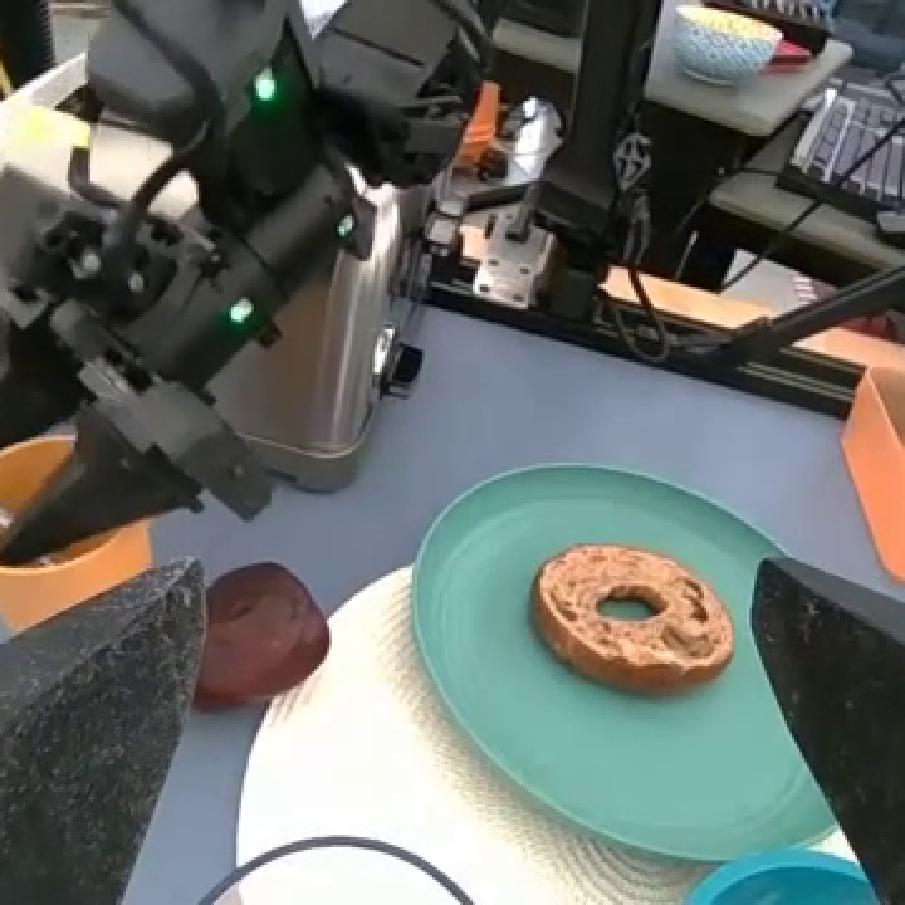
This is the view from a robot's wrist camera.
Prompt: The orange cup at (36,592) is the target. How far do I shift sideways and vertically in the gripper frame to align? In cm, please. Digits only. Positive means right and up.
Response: (-16.2, -10.3)

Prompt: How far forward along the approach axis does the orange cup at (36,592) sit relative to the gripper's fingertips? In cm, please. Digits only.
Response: 18.7

